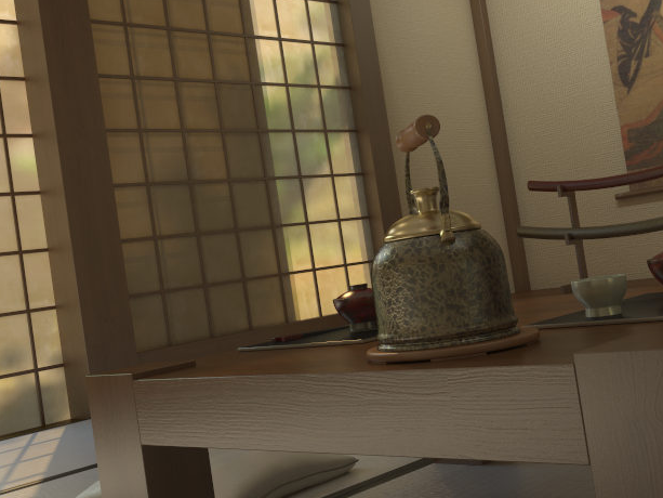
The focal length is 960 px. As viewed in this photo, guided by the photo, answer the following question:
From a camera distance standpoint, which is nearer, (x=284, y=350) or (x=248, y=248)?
(x=284, y=350)

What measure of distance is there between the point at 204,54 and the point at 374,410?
383cm

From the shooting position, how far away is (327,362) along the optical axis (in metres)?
1.32

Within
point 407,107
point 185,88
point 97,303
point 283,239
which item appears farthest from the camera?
point 407,107

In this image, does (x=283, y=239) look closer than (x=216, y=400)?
No

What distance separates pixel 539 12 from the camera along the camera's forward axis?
6.28 meters

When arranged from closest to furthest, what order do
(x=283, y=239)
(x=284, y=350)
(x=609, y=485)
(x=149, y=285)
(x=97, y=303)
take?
(x=609, y=485), (x=284, y=350), (x=97, y=303), (x=149, y=285), (x=283, y=239)

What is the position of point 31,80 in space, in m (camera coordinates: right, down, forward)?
(-1.28, -0.72, 4.02)

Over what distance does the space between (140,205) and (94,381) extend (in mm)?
2865

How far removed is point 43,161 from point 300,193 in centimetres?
152

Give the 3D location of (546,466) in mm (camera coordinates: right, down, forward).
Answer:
(440, 446, 2018)

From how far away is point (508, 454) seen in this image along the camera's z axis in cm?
102

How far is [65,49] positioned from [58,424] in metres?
1.58

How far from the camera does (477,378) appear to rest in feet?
3.40

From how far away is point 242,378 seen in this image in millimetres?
1287

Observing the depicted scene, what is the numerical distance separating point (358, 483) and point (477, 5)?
498cm

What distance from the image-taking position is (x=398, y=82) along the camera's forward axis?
5831 millimetres

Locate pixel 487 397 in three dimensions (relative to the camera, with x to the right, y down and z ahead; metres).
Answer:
(0.16, 0.16, 1.03)

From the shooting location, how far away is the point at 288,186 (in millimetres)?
5046

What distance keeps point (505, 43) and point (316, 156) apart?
194cm

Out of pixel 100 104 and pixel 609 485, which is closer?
pixel 609 485

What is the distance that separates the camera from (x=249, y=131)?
4875 mm

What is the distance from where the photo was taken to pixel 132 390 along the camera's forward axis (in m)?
1.46
